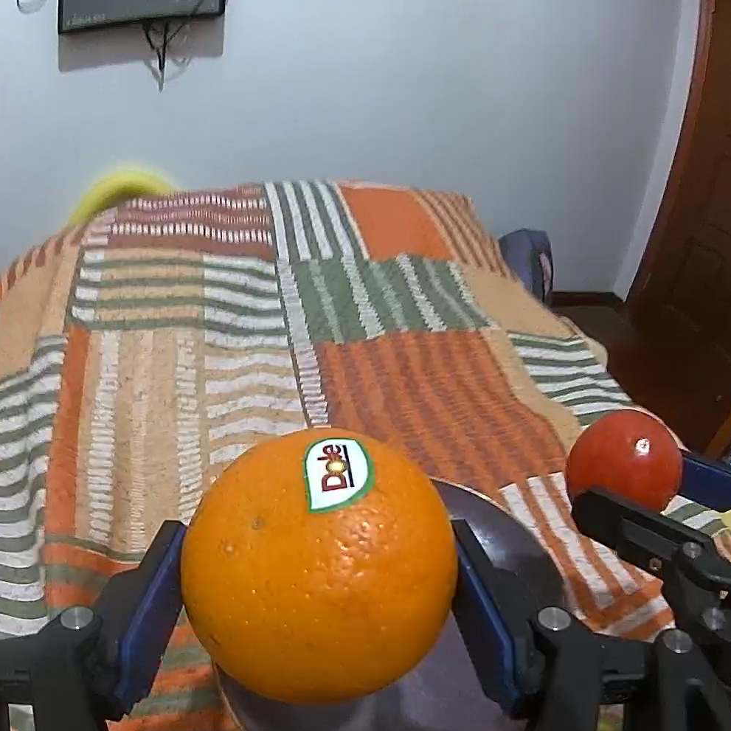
Were this image turned on its side counterclockwise, would the sticker @ 338,472 be shown above or below the red fruit @ 625,452?
=> below
In the camera view, does sliding the sticker @ 338,472 toward the red fruit @ 625,452 mean moving it left or right?
=> right
